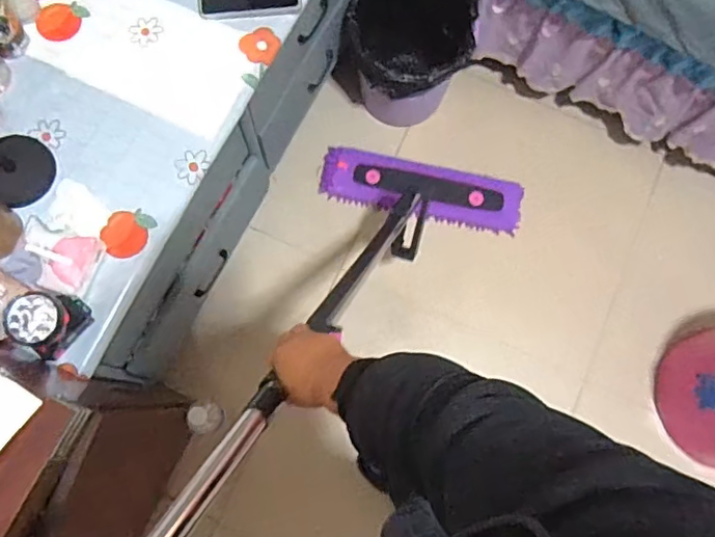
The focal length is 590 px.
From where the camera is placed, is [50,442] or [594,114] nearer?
[50,442]

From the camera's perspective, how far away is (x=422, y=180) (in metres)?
1.394

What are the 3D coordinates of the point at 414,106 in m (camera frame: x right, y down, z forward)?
(0.138, -0.392, 1.427)

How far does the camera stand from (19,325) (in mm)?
774

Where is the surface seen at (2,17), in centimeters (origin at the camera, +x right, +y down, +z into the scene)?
(-52.7, -37.2, 87.3)

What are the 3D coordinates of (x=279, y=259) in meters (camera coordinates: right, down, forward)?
(-0.183, -0.022, 1.370)

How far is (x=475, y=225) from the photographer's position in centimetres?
141.0

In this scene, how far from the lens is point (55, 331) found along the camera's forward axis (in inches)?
30.61

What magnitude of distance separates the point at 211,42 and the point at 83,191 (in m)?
0.318

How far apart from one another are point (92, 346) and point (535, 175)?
3.471 ft

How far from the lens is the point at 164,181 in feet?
2.956

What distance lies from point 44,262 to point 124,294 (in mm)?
117

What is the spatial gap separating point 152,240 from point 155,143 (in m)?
0.153

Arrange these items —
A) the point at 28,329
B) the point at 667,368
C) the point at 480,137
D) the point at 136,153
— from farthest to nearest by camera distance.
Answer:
the point at 480,137
the point at 667,368
the point at 136,153
the point at 28,329

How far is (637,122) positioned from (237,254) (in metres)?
0.987

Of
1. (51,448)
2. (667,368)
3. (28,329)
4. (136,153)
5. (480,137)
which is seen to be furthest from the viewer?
(480,137)

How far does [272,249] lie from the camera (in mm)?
1368

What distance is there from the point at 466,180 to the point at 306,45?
0.497m

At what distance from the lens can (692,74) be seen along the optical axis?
1153 millimetres

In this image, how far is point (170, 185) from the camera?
902mm

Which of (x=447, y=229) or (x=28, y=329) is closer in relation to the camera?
(x=28, y=329)

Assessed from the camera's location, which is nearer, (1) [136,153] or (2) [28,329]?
(2) [28,329]

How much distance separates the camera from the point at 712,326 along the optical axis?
128.2cm
